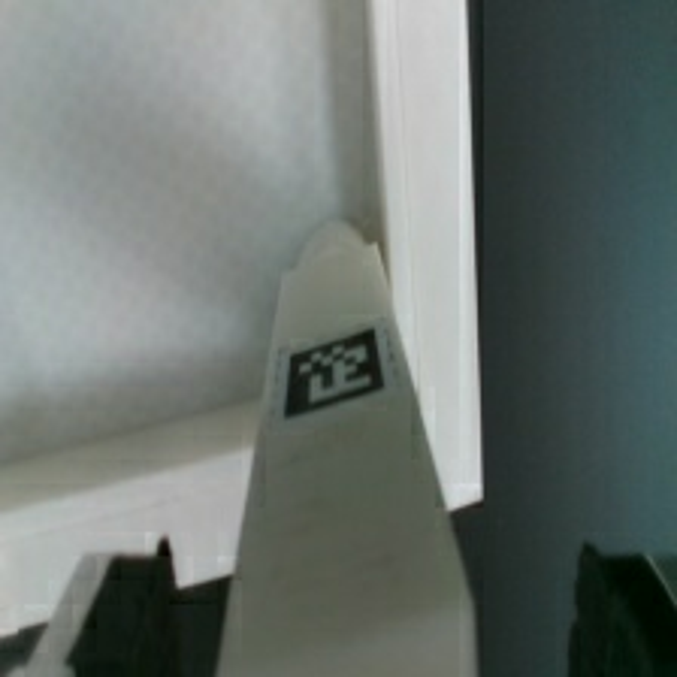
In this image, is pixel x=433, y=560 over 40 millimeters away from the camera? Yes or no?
Yes
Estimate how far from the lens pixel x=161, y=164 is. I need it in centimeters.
17.4
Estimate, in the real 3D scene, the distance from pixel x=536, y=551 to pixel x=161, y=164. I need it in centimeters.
17.9
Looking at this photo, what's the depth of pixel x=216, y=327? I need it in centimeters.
18.6
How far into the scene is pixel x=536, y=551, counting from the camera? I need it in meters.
0.212
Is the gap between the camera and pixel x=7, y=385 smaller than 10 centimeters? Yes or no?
No
